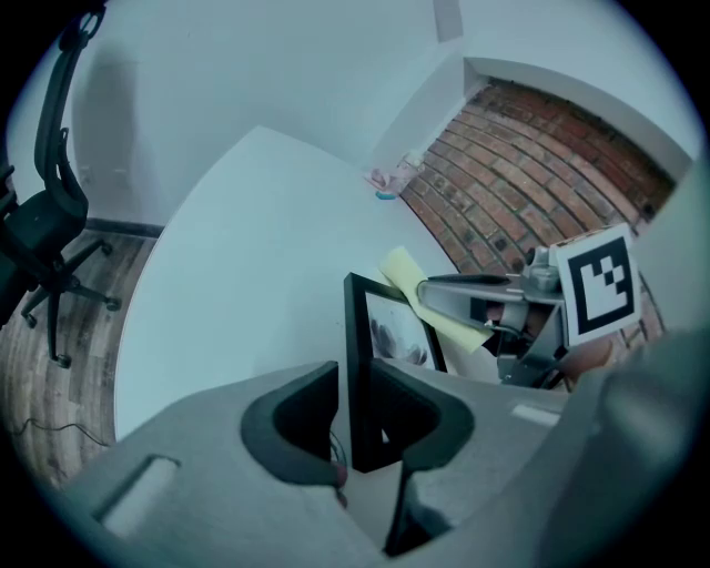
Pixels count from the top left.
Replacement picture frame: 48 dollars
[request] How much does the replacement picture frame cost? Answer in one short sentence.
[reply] The replacement picture frame costs 48 dollars.
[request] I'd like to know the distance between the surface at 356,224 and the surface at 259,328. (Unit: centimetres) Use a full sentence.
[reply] The vector from the surface at 356,224 to the surface at 259,328 has a length of 21.2 cm.
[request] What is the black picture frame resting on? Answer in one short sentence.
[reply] The black picture frame is resting on the white table.
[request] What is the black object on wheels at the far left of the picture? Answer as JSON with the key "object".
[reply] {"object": "office chair"}
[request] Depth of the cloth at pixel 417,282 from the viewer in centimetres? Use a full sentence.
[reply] The distance from the camera to the cloth at pixel 417,282 comes out to 18.4 cm.
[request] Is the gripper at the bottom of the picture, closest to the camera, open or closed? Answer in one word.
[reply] Open
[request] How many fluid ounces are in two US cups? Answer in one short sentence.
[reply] Two US cups hold 16 US fluid ounces.
